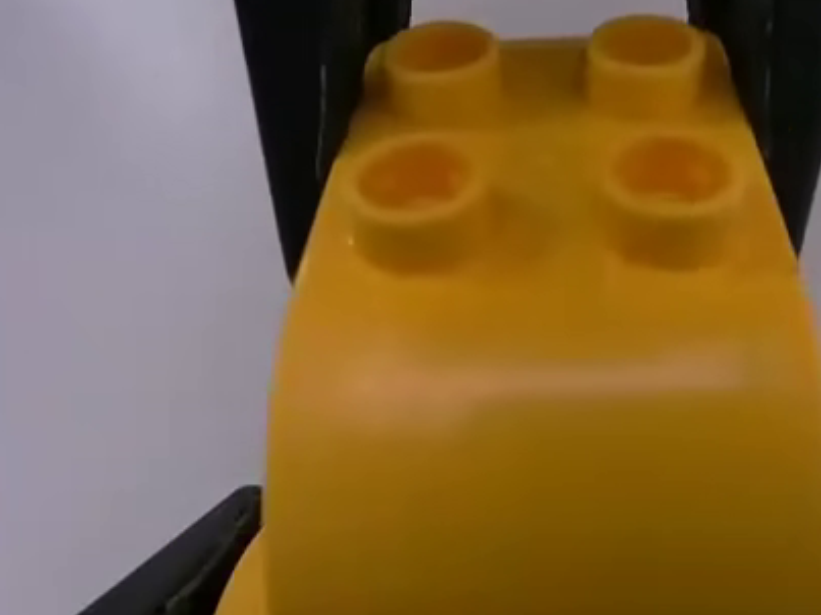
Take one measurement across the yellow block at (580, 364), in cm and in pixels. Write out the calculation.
True size ≈ 3.5 cm
Edge pixels: (278, 364), (819, 364)
Size in pixels = 819 - 278 = 541 px
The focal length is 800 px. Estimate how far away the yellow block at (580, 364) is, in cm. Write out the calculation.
Depth = focal length · true size / size in pixels = 800 · 3.5 / 541 = 5.2 cm
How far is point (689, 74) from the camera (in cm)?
6.6
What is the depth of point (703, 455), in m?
0.048
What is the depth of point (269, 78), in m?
0.062
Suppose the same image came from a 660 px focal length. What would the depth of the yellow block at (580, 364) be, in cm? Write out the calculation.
Depth = focal length · true size / size in pixels = 660 · 3.5 / 541 = 4.3 cm
